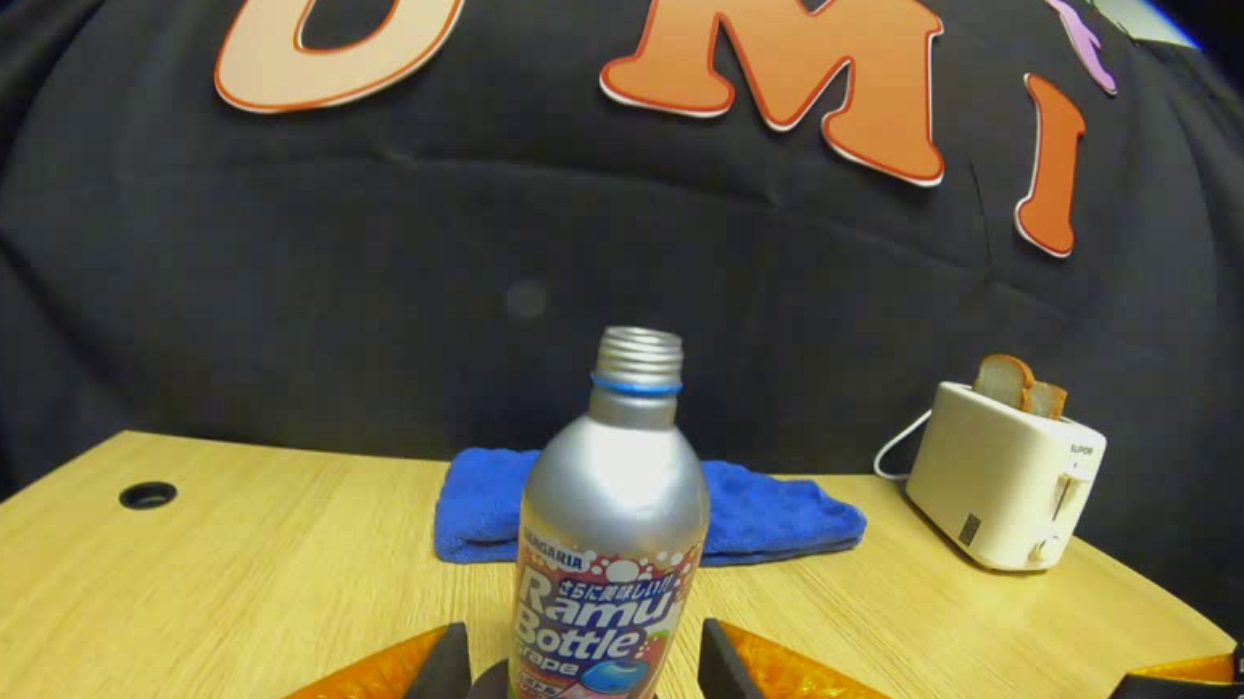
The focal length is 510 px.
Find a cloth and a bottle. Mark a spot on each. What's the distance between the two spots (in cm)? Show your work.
Cloth: pixel (764, 512), depth: about 39.7 cm
Bottle: pixel (606, 554), depth: about 14.7 cm
Difference across the image: about 15.6 cm
Depth difference = 39.7 - 14.7 = 25.0 cm
Total distance = sqrt(difference across the image^2 + depth difference^2) = sqrt(15.6^2 + 25.0^2) = 29.5 cm
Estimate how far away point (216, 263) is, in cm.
39.4
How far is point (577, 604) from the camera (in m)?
0.153
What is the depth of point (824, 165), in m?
0.403
